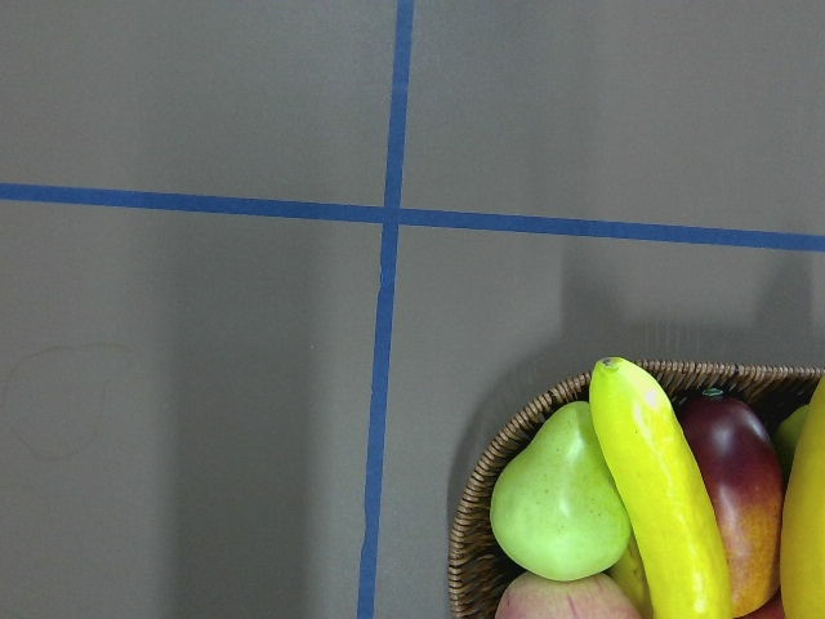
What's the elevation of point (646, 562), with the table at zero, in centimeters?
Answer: It's 6.5 cm up.
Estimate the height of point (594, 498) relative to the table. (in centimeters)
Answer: It's 6.8 cm up.
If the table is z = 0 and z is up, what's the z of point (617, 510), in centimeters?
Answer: It's 6.7 cm up.
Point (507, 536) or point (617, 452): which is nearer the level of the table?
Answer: It's point (507, 536).
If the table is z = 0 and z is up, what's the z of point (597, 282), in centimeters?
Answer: Its height is 0.0 cm.
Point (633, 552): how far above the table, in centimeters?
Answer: Its height is 5.4 cm.
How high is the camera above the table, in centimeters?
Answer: It's 36.7 cm up.
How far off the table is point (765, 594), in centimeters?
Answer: Its height is 5.7 cm.
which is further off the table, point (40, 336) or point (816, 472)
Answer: Point (816, 472) is higher.
